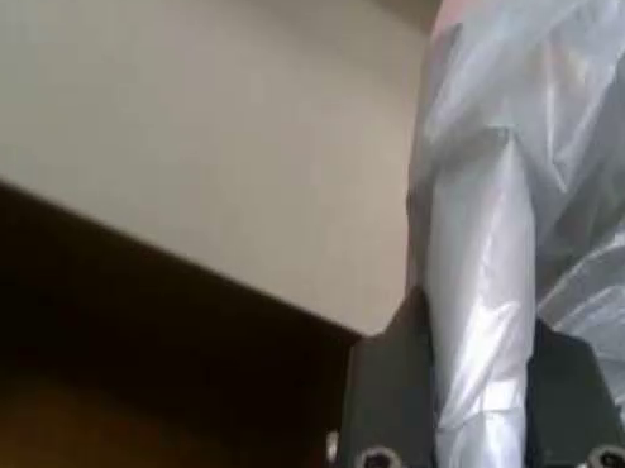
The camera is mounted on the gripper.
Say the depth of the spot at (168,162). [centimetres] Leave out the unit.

31.6

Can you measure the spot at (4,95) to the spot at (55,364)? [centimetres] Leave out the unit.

33.3

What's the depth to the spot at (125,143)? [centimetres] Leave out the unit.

31.2

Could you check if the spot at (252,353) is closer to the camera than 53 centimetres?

No.

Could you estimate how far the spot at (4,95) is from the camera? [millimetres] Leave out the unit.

304

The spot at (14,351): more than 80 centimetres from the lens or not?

No.

